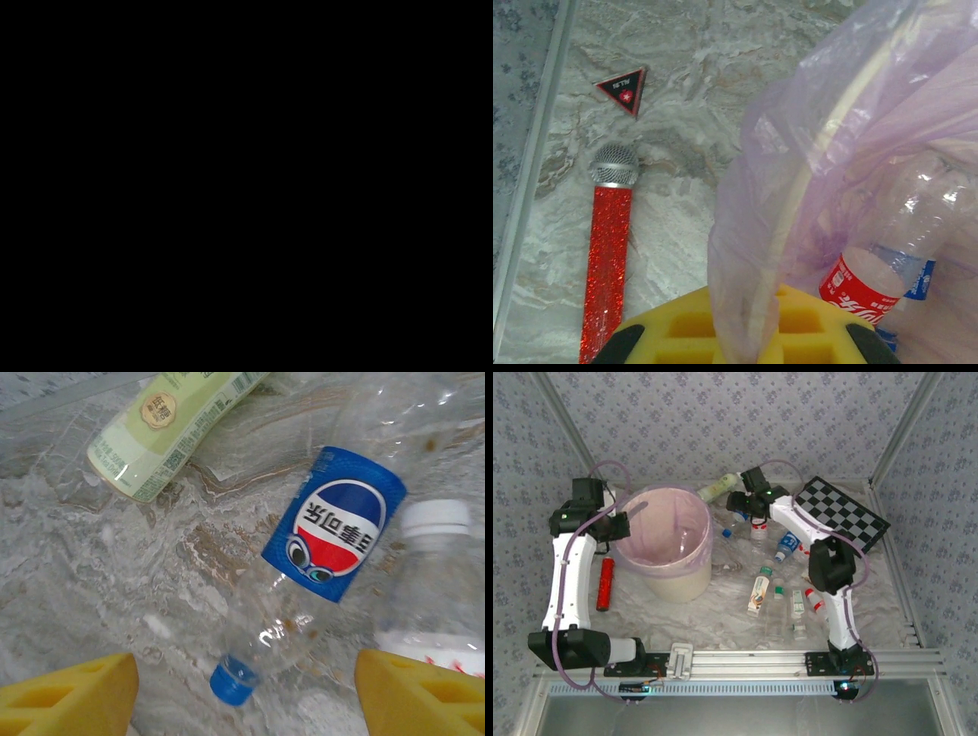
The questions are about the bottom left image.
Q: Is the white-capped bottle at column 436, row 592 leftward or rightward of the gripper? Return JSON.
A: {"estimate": "right"}
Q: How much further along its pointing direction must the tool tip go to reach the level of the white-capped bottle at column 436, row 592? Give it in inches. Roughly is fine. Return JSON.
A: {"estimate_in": 2}
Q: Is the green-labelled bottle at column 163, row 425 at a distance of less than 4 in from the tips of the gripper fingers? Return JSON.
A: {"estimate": false}
